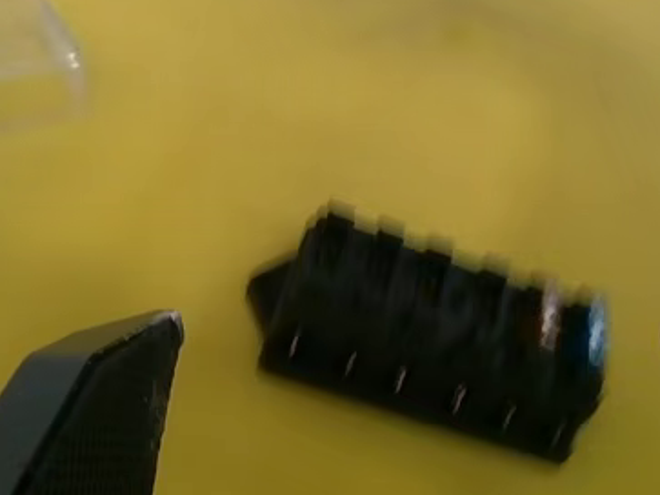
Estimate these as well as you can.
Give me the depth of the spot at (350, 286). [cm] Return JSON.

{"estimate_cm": 19.8}

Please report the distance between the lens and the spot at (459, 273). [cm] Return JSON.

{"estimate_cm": 20.9}

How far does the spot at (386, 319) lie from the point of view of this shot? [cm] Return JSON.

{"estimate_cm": 19.5}

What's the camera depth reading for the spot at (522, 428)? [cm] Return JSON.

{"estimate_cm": 19.3}

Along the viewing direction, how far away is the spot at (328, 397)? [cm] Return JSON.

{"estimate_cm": 20.4}

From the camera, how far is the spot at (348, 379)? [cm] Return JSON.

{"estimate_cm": 19.5}

